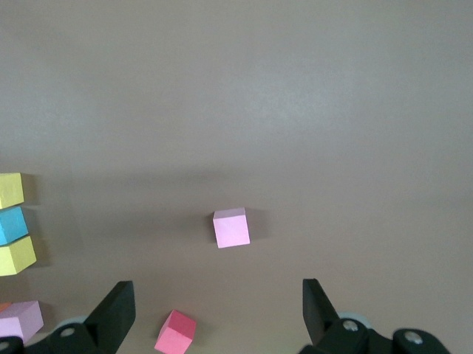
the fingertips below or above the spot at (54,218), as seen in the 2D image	below
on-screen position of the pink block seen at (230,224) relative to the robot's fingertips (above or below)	above
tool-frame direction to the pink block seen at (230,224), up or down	down
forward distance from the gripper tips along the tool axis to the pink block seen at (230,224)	37.8 cm
